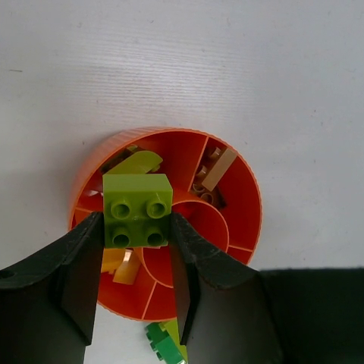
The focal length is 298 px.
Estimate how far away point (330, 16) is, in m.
0.318
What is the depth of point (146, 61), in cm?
27.5
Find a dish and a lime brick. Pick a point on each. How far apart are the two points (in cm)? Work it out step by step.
Dish: pixel (247, 216), depth ≈ 24.5 cm
Lime brick: pixel (138, 210), depth ≈ 13.7 cm
Gap in the image plane ≈ 8.8 cm
Depth gap = 24.5 − 13.7 = 10.8 cm
Distance = √(gap in the image plane² + depth gap²) = √(8.8² + 10.8²) = 13.9 cm
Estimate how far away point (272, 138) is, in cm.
33.2
